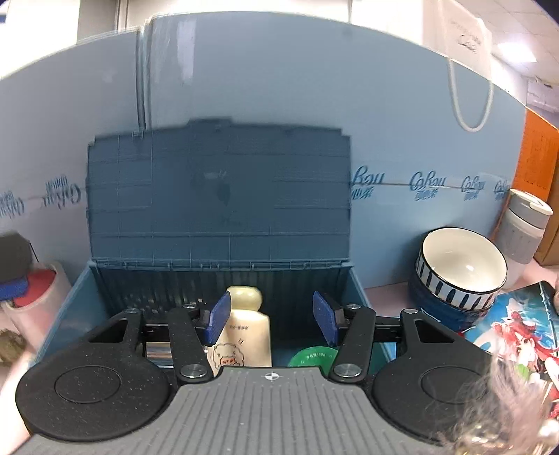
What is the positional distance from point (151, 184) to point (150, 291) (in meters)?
0.085

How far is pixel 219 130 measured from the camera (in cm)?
16.9

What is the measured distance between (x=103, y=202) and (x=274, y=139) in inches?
5.36

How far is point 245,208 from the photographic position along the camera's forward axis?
17.9 cm

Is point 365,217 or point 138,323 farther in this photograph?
point 365,217

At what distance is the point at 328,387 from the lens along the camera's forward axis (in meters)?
0.053

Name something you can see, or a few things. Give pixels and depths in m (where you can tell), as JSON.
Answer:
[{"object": "blue storage bin", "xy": [360, 291], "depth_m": 0.166}, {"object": "colourful printed pack", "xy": [517, 329]}, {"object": "small cream bottle", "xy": [246, 331], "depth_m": 0.161}, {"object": "green lid", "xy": [311, 357], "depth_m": 0.173}, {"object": "grey-lidded cup", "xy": [524, 228]}]

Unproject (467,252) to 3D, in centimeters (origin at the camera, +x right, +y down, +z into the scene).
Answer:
(22.0, 2.2, 22.8)

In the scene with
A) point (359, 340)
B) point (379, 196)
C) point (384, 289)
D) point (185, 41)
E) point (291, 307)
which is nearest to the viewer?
point (359, 340)

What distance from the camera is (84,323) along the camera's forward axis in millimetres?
155

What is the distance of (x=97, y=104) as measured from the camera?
164 millimetres

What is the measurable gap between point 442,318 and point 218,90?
0.283 meters

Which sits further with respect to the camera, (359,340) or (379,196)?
(379,196)

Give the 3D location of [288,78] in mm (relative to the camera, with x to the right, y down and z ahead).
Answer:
(14, -110, 164)

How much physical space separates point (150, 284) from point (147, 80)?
0.154 meters

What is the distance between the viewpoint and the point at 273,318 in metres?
0.210

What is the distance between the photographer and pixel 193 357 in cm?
6.4

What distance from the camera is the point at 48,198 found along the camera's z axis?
19.1 cm
